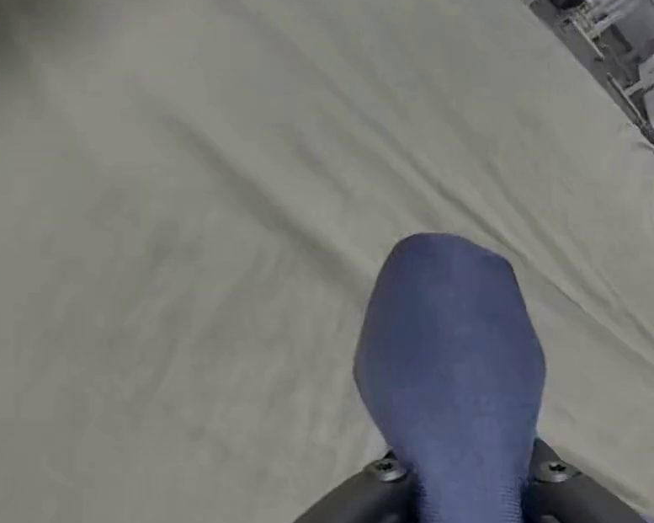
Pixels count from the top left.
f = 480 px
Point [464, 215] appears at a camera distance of 0.379 m.
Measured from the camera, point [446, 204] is 0.375 m away.
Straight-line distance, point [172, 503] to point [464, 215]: 0.299 m.
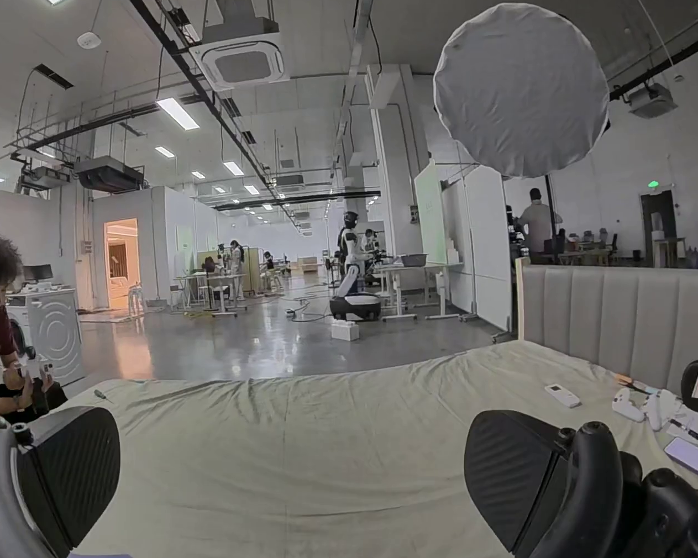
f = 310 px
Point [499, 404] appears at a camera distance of 0.846 m.
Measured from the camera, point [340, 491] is 0.555 m away.
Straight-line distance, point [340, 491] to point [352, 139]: 7.809 m.
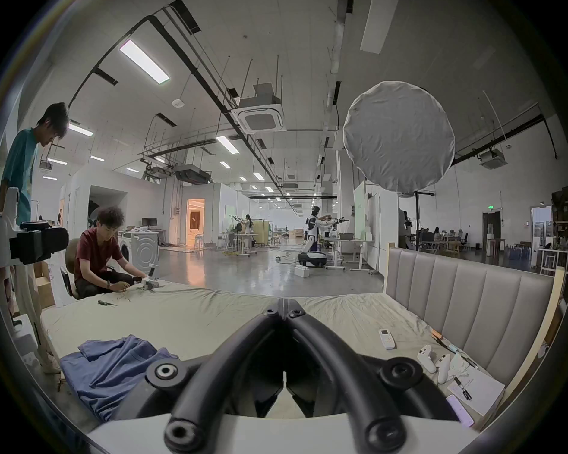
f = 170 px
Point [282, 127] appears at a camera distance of 3.454 m.
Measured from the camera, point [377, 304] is 0.912 m away.
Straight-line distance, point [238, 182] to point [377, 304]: 7.890 m.
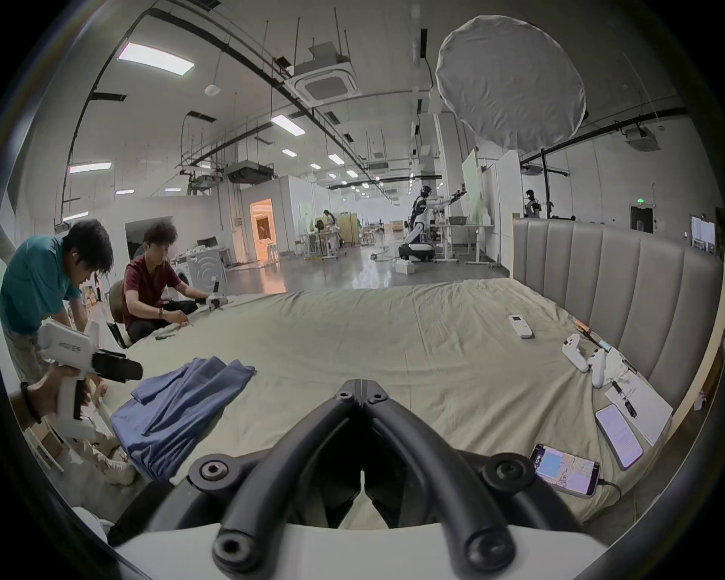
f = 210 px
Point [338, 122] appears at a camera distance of 5.991 m.
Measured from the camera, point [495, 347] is 0.512 m away.
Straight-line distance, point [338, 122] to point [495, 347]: 8.252 m.
